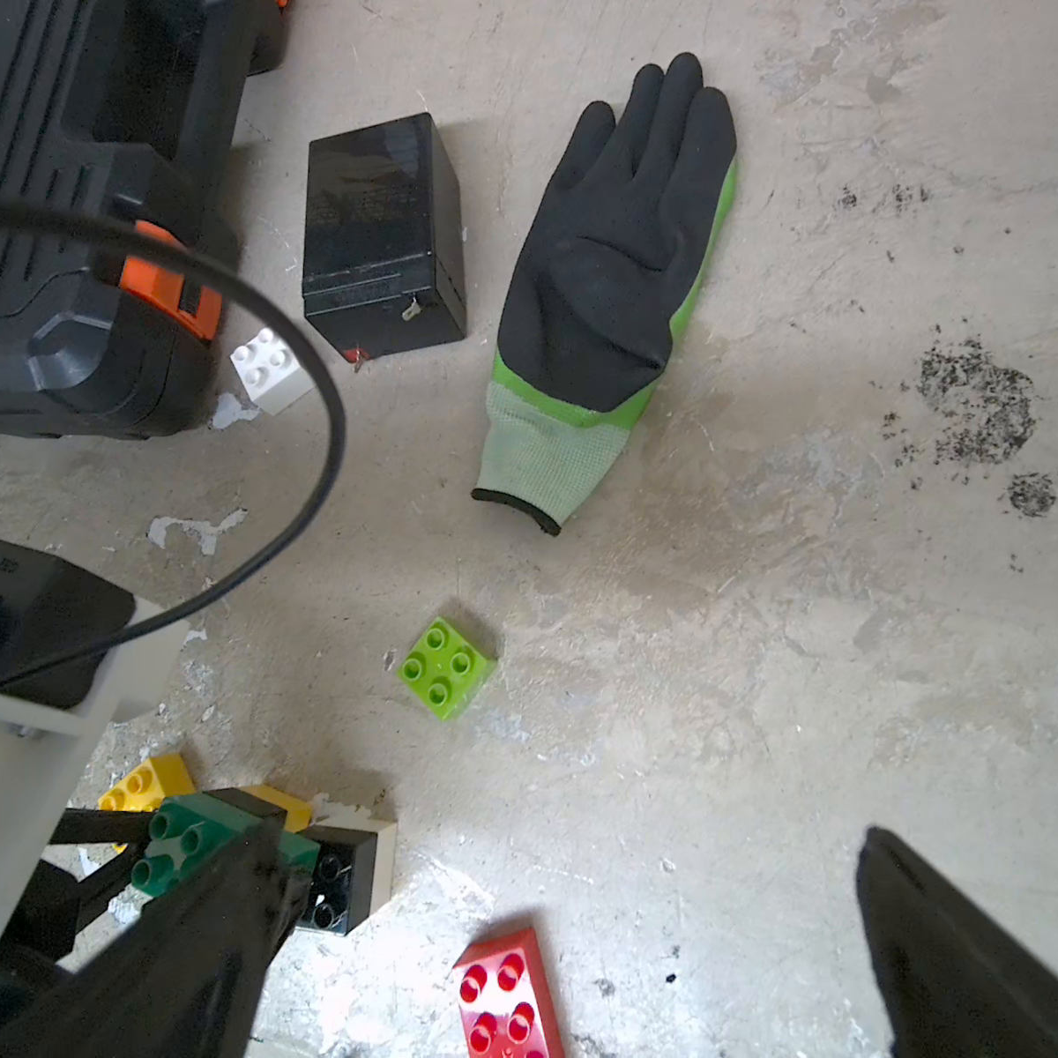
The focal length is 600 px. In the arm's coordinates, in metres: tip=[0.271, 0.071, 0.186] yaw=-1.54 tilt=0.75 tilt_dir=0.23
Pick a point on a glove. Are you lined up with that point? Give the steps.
Glove: at (640, 192)
Spot straight below the gripper: (631, 764)
Gap right in the image ~ 0.013 m
Gap up in the image ~ 0.259 m
Image right, in the arm's axes = (cos(yaw), sin(yaw)) = (cos(-1.54), sin(-1.54)) = (0.031, -1.000)
Image up, in the arm's axes = (-sin(yaw), cos(yaw)) = (1.000, 0.031)
Move = gap right * image right + gap up * image up = 0.013 * (0.031, -1.000) + 0.259 * (1.000, 0.031) = (0.259, -0.005) m
Target = tip + move = (0.271, 0.071) + (0.259, -0.005) = (0.530, 0.066) m
Length of the move = sqrt(0.259**2 + (-0.005)**2) = 0.259 m
Lined up (within 0.02 m)? 0.259 >= 0.02, so no
